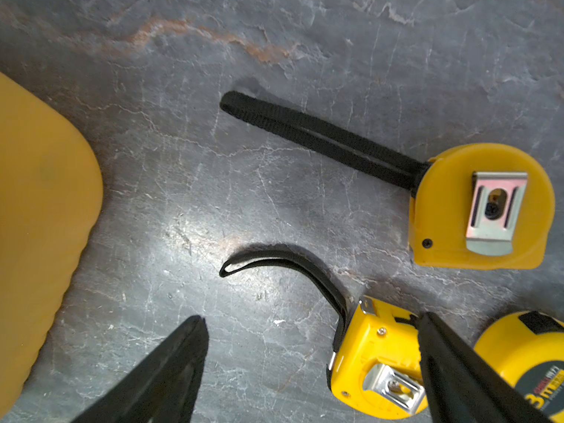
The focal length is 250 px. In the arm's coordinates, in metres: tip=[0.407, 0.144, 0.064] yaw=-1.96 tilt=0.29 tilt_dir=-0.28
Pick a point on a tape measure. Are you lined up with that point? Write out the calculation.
Tape measure: at (482, 204)
Where the gripper would land: (314, 270)
Offset right in the image ~ 0.071 m
Offset up in the image ~ 0.044 m
Image right, in the arm's axes = (cos(yaw), sin(yaw)) = (cos(-1.96), sin(-1.96)) = (-0.379, -0.925)
Image up, in the arm's axes = (-sin(yaw), cos(yaw)) = (0.925, -0.379)
Move = offset right * image right + offset up * image up = 0.071 * (-0.379, -0.925) + 0.044 * (0.925, -0.379) = (0.014, -0.082) m
Goal = tip + move = (0.407, 0.144) + (0.014, -0.082) = (0.421, 0.062) m
Length of the move = sqrt(0.014**2 + (-0.082)**2) = 0.083 m
Lined up (within 0.02 m)? 0.083 >= 0.02, so no
